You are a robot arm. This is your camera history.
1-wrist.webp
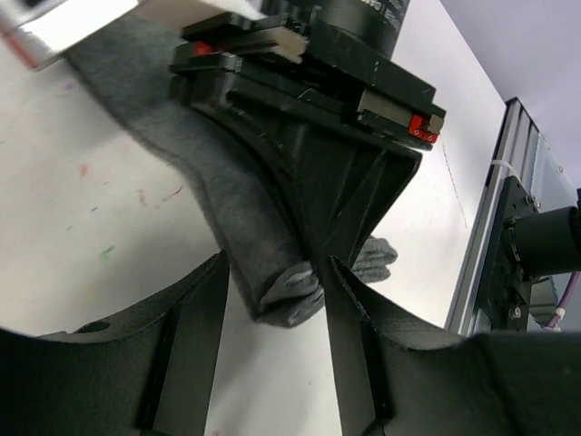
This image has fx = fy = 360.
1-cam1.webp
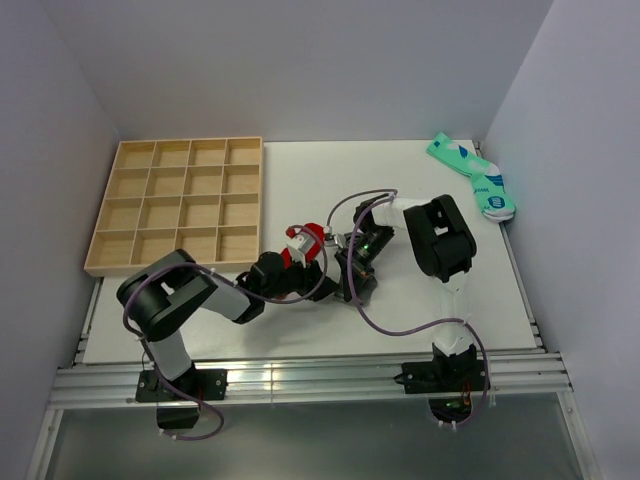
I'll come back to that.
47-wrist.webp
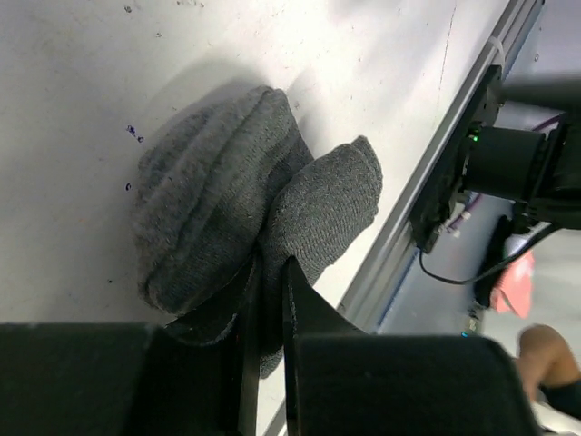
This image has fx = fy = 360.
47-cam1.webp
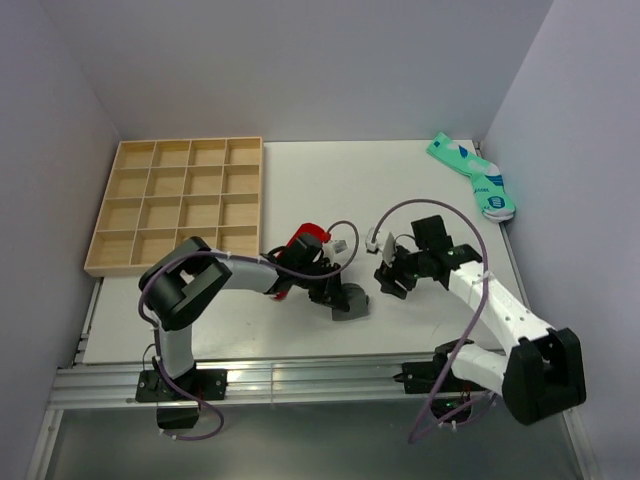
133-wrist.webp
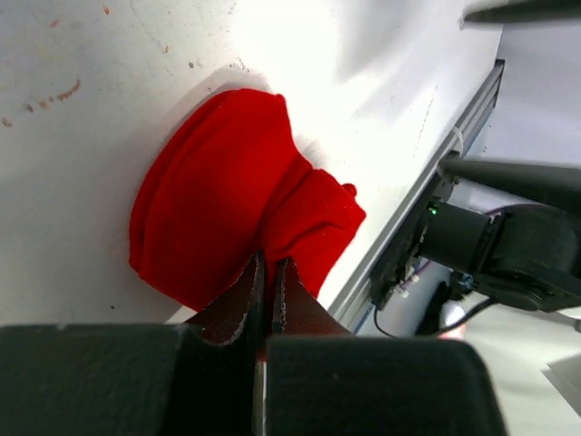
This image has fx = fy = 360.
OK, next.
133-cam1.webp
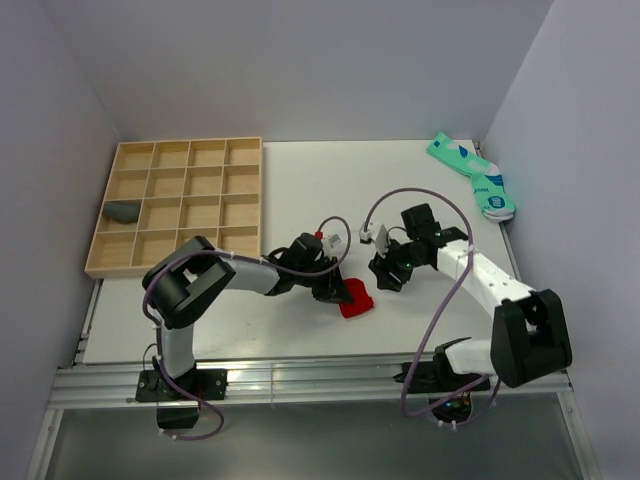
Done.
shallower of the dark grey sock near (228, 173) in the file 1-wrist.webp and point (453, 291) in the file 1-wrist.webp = The dark grey sock near (228, 173) in the file 1-wrist.webp.
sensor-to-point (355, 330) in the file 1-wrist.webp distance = 8 cm.
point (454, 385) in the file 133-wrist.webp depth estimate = 3 cm.
